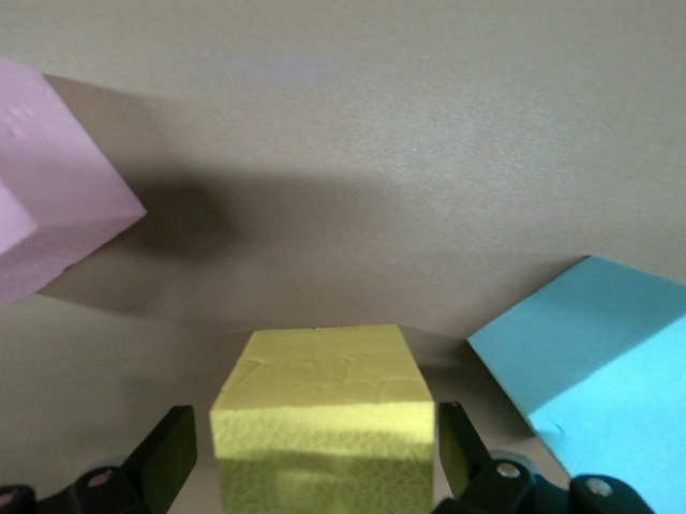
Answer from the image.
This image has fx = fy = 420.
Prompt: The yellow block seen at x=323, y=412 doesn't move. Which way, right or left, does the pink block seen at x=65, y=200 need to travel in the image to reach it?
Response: right

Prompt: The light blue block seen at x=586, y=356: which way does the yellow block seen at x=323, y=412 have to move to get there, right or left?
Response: right

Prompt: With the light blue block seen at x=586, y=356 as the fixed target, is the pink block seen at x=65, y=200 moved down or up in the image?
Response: down

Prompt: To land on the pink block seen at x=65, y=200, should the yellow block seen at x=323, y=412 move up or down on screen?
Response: up

